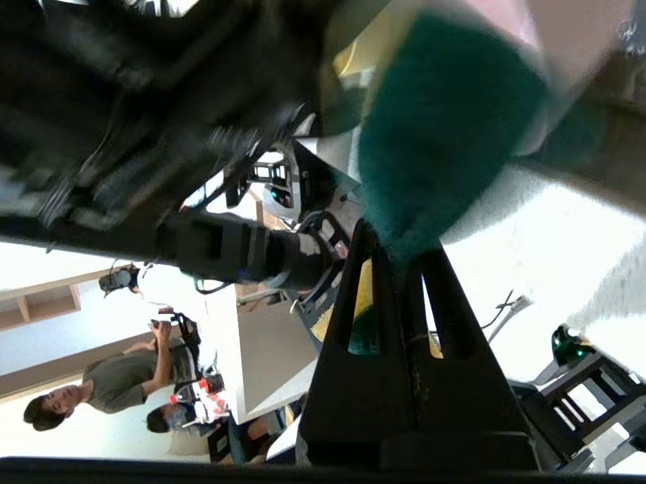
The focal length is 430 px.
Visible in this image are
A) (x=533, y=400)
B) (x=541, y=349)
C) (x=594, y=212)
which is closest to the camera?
(x=594, y=212)

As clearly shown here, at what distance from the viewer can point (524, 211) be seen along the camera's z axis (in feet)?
1.029

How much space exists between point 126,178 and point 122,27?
0.072 m

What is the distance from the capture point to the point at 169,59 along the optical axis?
201 millimetres

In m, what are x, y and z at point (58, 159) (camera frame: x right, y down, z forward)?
(-0.117, -0.037, 0.200)

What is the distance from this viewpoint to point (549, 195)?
292 millimetres

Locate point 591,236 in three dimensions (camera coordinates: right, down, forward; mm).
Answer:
(176, -4, 273)

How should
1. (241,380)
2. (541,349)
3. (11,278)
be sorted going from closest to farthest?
(541,349)
(241,380)
(11,278)

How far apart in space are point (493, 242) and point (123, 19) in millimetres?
290

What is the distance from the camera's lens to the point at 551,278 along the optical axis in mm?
308

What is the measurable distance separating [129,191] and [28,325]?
545.9 centimetres

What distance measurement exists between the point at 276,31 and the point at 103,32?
0.238ft

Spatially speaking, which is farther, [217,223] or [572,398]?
[572,398]

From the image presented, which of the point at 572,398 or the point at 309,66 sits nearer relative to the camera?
the point at 309,66

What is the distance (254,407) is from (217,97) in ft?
5.684

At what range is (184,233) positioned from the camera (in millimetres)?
481

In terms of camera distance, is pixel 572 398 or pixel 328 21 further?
pixel 572 398

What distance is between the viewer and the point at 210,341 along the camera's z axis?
180.3cm

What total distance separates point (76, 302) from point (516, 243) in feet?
17.955

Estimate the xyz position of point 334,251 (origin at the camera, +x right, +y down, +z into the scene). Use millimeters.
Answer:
(17, 14, 646)

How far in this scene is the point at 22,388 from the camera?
3.242m

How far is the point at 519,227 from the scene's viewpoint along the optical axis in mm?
322

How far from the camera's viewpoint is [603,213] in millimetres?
262
